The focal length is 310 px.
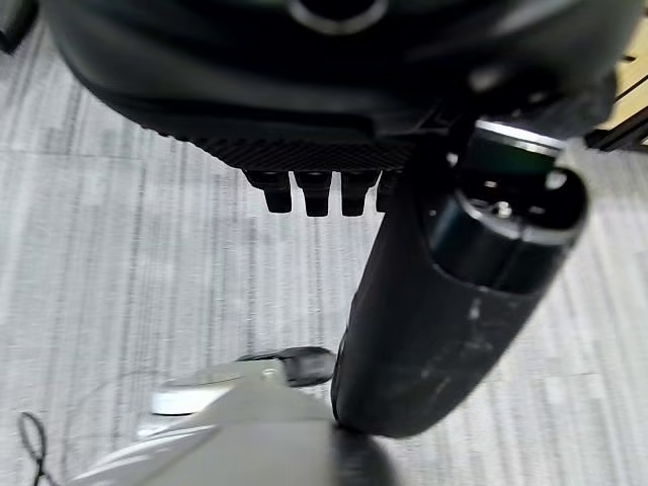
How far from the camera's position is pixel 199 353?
1.849ft

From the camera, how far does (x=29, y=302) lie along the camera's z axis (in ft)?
1.773

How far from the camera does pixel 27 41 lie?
686 mm

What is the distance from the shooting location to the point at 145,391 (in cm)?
53.4

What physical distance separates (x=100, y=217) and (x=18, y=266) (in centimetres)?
15.8

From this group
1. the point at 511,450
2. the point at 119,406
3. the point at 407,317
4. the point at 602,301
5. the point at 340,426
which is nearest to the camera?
the point at 407,317

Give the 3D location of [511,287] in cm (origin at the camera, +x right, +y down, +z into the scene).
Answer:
(2.8, 0.5, 5.0)

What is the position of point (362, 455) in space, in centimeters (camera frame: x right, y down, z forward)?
(0.6, 5.6, 8.7)

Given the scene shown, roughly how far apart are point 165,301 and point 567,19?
25.96 inches

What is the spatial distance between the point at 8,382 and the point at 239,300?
39.2 cm

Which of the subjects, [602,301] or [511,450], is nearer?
[511,450]

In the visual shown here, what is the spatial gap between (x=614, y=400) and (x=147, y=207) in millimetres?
1099

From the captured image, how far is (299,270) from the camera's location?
64.1 centimetres

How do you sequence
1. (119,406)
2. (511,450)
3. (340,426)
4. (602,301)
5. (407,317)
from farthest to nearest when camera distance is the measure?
(602,301) > (511,450) > (119,406) > (340,426) > (407,317)

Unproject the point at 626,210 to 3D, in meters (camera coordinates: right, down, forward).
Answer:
(0.807, -0.123, 0.870)

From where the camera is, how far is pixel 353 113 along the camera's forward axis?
0.170 feet

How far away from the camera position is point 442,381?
6.4 centimetres

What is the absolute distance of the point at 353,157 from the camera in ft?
0.240

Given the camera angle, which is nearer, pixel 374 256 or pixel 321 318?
pixel 374 256

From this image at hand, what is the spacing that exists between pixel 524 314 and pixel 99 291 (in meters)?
0.700

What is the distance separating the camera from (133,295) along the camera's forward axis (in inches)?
22.60

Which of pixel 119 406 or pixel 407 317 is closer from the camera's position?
pixel 407 317

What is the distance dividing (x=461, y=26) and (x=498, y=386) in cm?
75.7
